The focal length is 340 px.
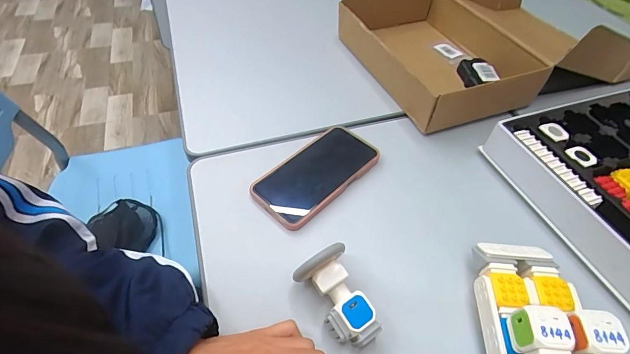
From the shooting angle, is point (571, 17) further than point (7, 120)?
Yes

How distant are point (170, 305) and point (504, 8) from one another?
0.863 m

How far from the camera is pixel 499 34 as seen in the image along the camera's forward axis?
0.640 metres

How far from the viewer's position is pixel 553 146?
1.397ft

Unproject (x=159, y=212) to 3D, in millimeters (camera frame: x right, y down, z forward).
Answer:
(-334, 76, 738)

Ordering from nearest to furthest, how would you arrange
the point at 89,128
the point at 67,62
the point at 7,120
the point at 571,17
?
the point at 7,120, the point at 571,17, the point at 89,128, the point at 67,62

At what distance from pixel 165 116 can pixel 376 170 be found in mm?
1197

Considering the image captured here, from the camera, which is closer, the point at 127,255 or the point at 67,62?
the point at 127,255

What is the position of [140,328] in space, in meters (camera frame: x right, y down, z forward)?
(-0.138, 0.120, 0.272)

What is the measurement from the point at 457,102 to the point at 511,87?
0.272 feet

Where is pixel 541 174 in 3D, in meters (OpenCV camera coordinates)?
(0.265, -0.003, 0.402)

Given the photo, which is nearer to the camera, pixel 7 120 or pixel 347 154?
pixel 347 154

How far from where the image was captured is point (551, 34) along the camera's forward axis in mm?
759

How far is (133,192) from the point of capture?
2.517ft

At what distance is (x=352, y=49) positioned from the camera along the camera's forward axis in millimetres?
646

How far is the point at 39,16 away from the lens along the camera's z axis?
5.931ft

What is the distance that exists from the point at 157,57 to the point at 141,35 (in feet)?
0.787

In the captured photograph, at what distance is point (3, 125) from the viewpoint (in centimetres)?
66.5

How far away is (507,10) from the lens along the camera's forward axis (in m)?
0.755

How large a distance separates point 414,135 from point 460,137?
68 mm

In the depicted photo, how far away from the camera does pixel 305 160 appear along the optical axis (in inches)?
17.92

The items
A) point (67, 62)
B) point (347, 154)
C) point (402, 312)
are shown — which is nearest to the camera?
point (402, 312)

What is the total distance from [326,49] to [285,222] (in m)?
0.449
